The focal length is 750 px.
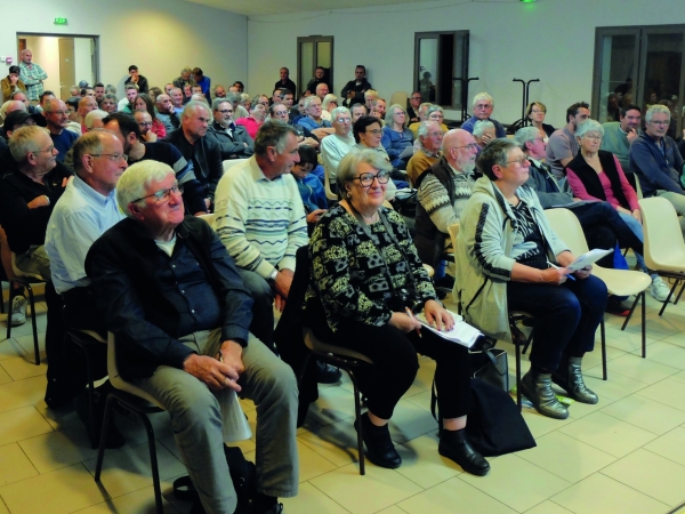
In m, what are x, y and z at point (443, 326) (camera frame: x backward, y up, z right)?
(-2.72, -0.25, 0.37)

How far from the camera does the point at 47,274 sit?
358 cm

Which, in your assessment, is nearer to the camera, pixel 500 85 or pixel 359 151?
pixel 359 151

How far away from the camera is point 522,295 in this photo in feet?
10.4

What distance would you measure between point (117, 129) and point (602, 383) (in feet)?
9.35

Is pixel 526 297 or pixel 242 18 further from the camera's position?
pixel 242 18

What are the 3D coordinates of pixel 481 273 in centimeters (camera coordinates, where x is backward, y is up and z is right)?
(-317, -7, 59)

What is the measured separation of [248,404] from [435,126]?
8.01 ft

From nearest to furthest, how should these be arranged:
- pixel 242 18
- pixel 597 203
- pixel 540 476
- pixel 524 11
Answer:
1. pixel 540 476
2. pixel 597 203
3. pixel 524 11
4. pixel 242 18

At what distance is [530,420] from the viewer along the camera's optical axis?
124 inches

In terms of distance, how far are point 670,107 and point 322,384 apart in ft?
26.1

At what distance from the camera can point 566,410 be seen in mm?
3203

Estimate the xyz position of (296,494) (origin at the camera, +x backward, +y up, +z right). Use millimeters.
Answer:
(-2297, -726, -142)

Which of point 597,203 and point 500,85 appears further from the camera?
point 500,85

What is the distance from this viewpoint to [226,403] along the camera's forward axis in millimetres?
2330

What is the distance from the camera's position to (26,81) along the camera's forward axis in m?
12.3

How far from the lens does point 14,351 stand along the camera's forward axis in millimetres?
3775

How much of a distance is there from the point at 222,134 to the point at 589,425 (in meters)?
3.87

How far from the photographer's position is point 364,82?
13.0 meters

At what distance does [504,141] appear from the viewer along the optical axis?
3.28 meters

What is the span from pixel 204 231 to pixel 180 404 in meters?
0.64

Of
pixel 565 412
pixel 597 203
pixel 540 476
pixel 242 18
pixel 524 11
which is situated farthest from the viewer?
pixel 242 18

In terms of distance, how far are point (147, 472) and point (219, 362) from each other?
675 mm
